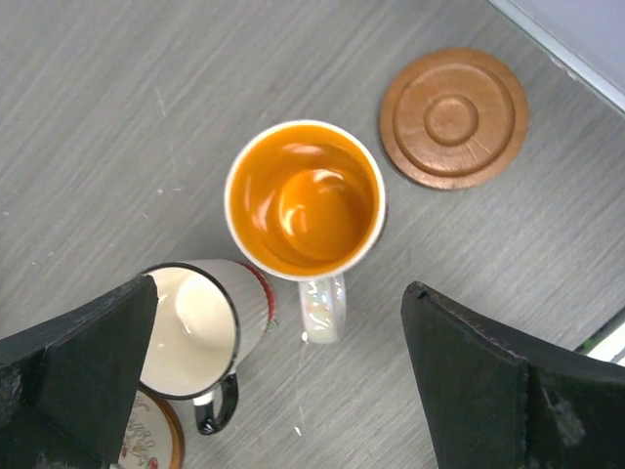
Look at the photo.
Q: How far is the orange-lined mug from me, looking through this camera?
A: 13.5 inches
Q: Set the gripper width for the wooden coaster at [455, 107]: how wide is it?
A: 4.3 inches
Q: Say how far the wooden coaster at [455, 107] is from the orange-lined mug at [306, 188].
A: 5.2 inches
